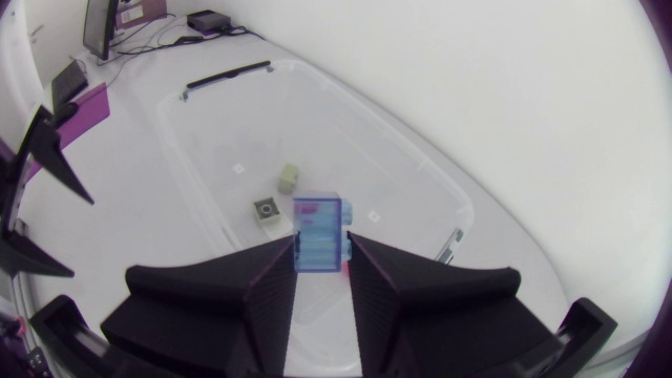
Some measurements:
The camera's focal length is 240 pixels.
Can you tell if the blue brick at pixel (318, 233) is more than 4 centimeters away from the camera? Yes.
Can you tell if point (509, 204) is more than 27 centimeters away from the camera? Yes.
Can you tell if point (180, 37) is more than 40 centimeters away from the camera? Yes.
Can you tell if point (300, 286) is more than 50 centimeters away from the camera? No.
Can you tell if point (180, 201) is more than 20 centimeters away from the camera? Yes.
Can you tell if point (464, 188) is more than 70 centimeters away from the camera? No.
